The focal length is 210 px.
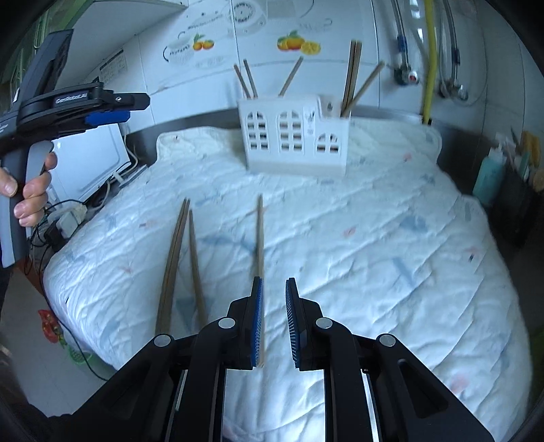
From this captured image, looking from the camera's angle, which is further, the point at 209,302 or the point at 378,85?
the point at 378,85

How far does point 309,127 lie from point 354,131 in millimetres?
170

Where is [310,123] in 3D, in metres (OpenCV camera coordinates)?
(0.061, -0.170, 0.297)

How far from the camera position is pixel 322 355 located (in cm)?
6.5

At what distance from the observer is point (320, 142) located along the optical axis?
1.030 ft

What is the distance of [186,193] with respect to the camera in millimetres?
356

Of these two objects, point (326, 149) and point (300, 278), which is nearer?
point (300, 278)

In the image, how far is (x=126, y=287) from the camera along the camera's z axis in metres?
0.202

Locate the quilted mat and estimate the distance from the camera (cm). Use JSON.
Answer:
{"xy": [374, 238], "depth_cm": 22.4}

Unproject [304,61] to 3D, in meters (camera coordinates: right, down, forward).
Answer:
(0.074, -0.385, 0.354)

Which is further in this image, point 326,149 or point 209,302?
point 326,149

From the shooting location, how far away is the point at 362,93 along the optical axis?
22.6cm

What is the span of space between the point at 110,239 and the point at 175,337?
0.236 m

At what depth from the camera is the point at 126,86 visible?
17.89 inches

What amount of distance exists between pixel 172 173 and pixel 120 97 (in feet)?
1.119

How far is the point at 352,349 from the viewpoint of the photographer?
6.1 cm

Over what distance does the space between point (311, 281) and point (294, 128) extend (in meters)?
0.244

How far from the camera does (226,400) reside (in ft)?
0.377
